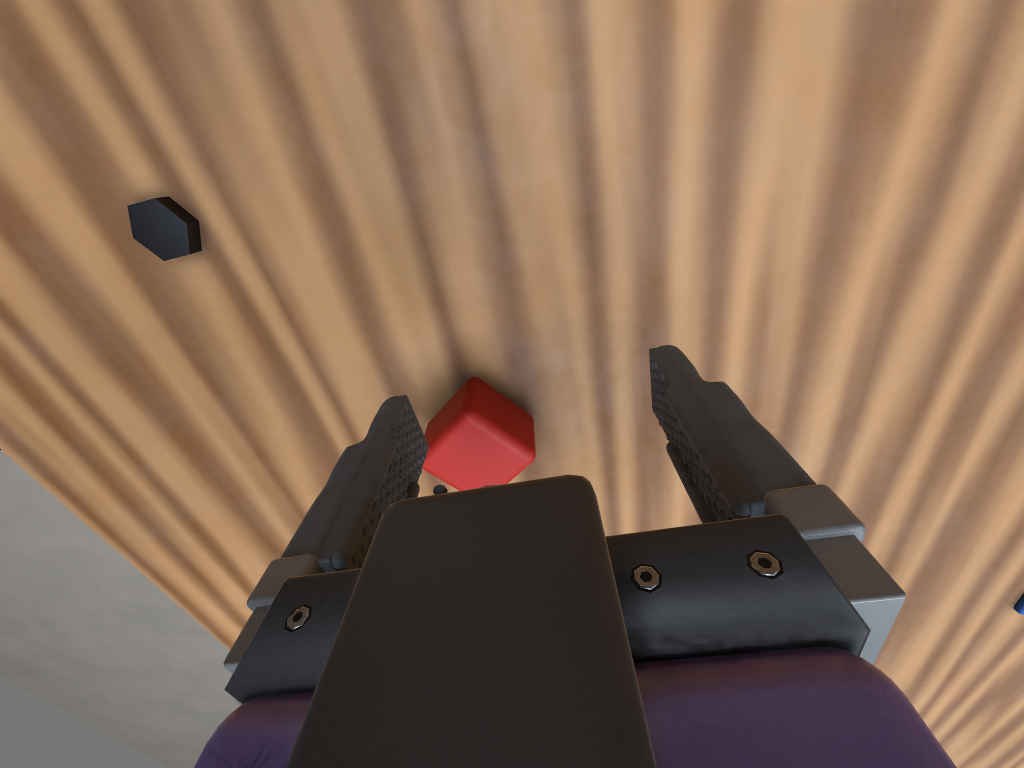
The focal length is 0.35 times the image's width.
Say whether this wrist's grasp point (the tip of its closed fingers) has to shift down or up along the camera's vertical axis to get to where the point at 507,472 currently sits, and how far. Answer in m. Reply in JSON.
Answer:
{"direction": "down", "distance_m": 0.046}

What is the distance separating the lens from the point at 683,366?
12.8cm

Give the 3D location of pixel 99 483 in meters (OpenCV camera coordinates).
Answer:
(-0.324, 0.078, 0.307)

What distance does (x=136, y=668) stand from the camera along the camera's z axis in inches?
82.69

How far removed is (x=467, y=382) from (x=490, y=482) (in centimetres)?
6.3

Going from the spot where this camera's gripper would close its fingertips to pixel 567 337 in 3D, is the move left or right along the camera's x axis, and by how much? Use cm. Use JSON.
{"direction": "right", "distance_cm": 2.6}

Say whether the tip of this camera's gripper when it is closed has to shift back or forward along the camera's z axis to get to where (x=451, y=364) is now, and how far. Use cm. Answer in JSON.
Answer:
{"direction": "forward", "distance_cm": 9.0}

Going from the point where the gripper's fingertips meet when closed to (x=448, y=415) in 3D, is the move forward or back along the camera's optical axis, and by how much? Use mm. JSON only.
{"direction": "forward", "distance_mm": 74}

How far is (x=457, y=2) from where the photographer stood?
0.531ft

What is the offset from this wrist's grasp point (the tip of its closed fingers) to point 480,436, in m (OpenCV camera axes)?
(-0.025, 0.023, 0.062)

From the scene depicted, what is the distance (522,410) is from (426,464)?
0.230 ft

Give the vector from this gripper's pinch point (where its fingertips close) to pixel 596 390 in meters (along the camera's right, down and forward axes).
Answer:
(0.048, -0.003, 0.098)

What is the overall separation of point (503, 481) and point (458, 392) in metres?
0.062

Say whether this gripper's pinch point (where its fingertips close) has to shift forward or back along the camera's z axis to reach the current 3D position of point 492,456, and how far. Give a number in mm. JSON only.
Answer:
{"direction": "forward", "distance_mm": 70}

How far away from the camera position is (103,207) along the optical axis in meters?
0.204

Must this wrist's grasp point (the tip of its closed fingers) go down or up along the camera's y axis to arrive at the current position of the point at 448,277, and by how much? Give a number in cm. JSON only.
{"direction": "up", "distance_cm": 6.7}

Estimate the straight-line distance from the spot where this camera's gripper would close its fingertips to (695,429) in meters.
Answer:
0.069

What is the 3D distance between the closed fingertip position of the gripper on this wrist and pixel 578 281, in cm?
9.5

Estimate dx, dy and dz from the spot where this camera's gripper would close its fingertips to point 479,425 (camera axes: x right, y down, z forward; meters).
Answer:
(-0.025, 0.016, 0.059)

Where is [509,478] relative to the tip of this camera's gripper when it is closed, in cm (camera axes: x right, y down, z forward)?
(-0.9, 5.0, 7.9)
